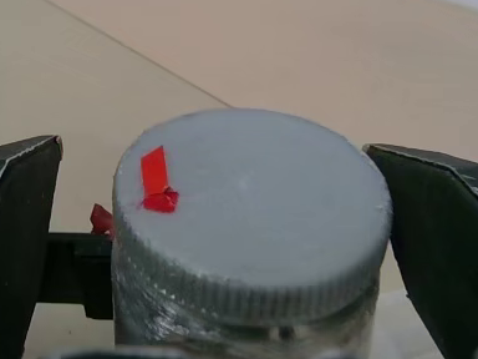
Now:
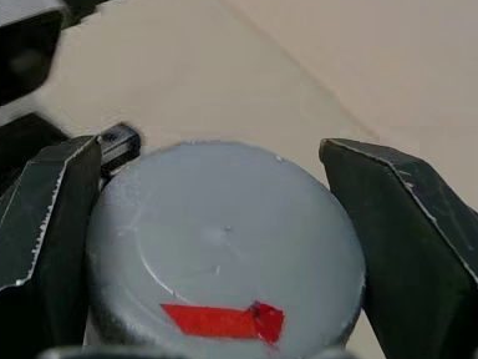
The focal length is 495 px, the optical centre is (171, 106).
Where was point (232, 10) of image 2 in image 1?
[47, 3]
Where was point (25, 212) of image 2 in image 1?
on the gripper
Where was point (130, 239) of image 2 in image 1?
moved
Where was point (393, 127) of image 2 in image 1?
[235, 88]
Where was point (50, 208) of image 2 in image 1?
on the gripper
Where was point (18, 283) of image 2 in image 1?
on the gripper
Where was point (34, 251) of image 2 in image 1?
on the gripper
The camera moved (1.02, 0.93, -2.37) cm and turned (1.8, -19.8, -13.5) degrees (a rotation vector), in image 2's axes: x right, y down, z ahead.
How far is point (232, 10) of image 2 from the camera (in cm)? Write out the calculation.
In image 1: (47, 3)
Lens distortion: small
Corrected for the turn = (47, 3) rotated by (-1.8, 19.8, 13.5) degrees = (244, 15)
Shift in x = 244 − 232 = 12 px
Pixels from centre = 244 − 171 = 73 px
Depth = (focal length × move right − pixels from centre × move ahead) ÷ shift = (495 × 1.02 − 73 × (-2.37)) ÷ 12 = (504.9 − (-173.01)) ÷ 12 = 677.91 ÷ 12 = 56.5 cm
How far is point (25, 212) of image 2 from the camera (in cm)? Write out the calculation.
In image 1: it moves with the camera, so can't triangulate
Depth ≈ 6.8 cm
